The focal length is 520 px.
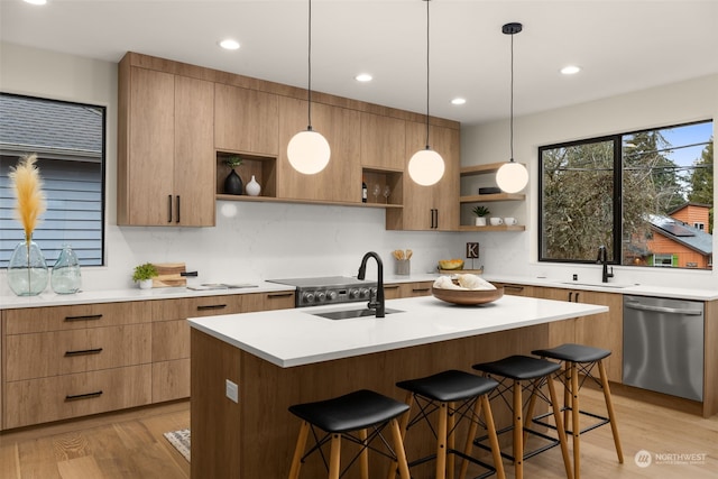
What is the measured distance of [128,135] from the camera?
12.9 ft

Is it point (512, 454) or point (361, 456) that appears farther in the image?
point (512, 454)

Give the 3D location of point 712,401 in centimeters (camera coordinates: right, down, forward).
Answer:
(265, 121, 393)

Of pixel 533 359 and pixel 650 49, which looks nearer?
pixel 533 359

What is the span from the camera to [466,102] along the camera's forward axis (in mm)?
5273

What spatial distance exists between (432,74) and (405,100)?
2.75 feet

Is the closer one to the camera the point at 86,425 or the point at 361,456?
the point at 361,456

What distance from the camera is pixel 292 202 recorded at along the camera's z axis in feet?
16.2

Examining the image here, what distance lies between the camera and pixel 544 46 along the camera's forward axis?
373 centimetres

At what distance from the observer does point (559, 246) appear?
5.60m

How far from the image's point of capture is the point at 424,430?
287 cm

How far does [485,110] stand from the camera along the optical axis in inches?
220

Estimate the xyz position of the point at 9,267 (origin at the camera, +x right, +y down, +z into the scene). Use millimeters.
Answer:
(-2411, 194, 3619)

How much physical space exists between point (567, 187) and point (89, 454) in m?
4.88

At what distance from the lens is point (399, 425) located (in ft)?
8.21

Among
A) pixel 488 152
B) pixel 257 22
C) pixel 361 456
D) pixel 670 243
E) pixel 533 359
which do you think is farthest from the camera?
pixel 488 152

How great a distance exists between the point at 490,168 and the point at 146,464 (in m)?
4.44

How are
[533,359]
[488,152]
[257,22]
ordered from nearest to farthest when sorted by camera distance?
1. [533,359]
2. [257,22]
3. [488,152]

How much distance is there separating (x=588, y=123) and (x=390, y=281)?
249 cm

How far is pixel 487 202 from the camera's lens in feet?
20.4

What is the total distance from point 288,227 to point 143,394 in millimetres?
2036

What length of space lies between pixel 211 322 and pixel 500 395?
5.98 feet

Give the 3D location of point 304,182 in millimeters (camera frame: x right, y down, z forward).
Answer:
(-505, -531, 4867)
